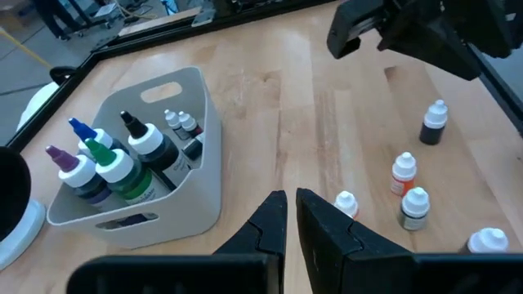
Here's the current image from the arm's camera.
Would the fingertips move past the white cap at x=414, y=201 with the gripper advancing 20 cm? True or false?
true

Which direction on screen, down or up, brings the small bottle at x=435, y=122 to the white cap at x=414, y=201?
down

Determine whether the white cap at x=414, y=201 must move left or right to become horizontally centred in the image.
left

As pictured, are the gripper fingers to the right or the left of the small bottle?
left

